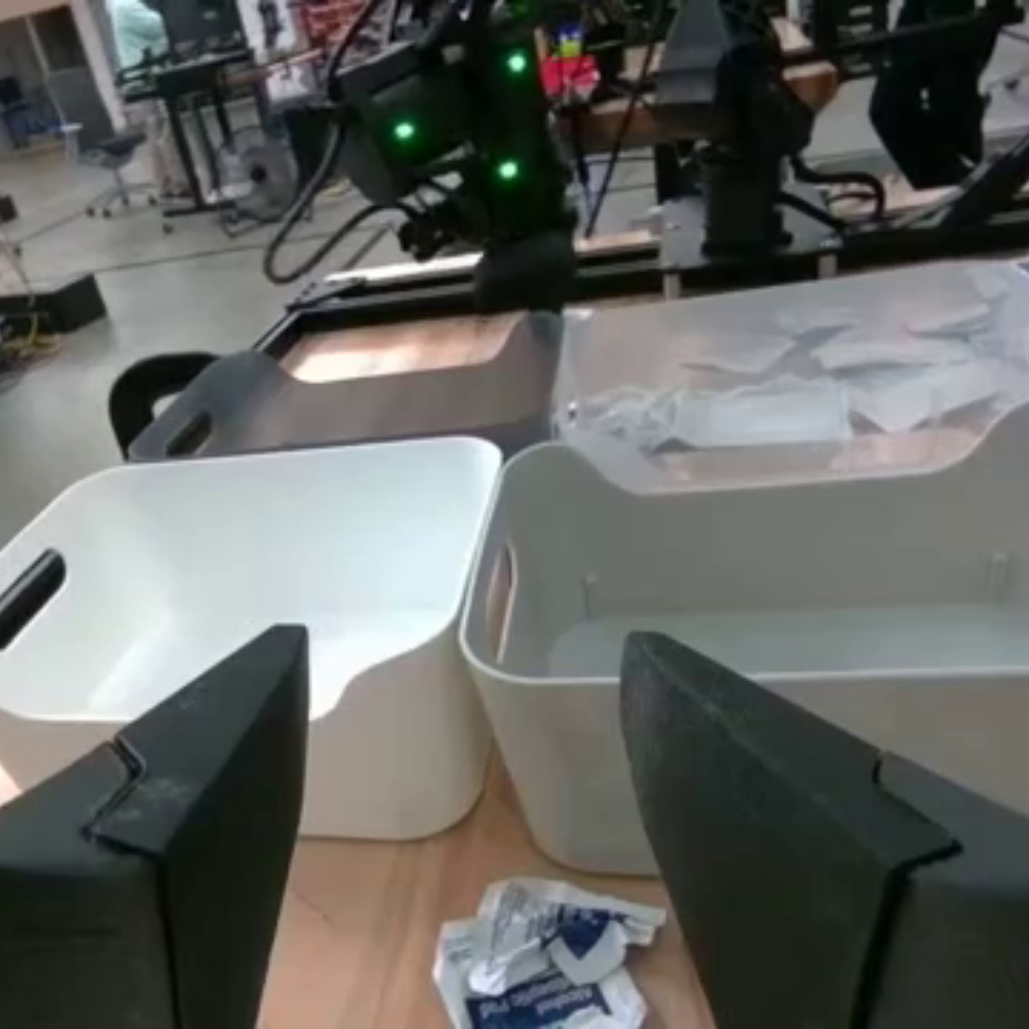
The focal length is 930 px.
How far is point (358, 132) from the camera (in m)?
0.53
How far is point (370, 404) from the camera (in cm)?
52.5
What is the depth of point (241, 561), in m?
0.43
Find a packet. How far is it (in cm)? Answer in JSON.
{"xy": [541, 958], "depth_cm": 25.9}
